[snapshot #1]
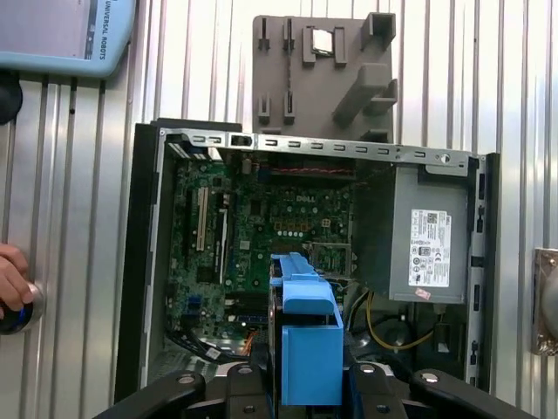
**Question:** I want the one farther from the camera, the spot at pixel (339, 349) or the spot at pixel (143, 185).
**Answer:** the spot at pixel (143, 185)

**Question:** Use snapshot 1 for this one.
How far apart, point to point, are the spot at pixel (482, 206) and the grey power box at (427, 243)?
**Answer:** roughly 6.6 cm

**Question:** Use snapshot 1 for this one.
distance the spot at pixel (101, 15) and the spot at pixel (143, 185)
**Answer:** roughly 30.2 cm

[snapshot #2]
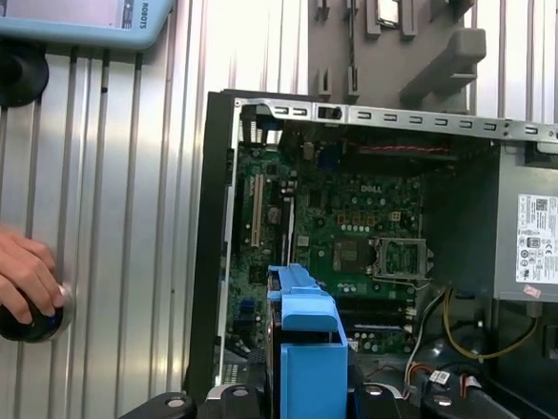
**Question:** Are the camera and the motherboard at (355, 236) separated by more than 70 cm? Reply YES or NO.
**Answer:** NO

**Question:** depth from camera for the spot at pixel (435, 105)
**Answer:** roughly 49.5 cm

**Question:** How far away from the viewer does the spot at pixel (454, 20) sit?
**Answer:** roughly 50.6 cm

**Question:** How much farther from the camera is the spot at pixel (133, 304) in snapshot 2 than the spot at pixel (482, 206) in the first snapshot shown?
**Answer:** 11.4 cm

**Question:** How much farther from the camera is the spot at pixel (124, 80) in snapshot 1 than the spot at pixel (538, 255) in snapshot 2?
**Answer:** 16.7 cm

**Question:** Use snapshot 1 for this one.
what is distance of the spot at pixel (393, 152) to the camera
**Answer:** roughly 34.0 cm

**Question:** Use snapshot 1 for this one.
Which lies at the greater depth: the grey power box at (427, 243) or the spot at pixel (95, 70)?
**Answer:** the spot at pixel (95, 70)

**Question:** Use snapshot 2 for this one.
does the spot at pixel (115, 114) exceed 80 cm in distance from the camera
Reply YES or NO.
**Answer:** NO

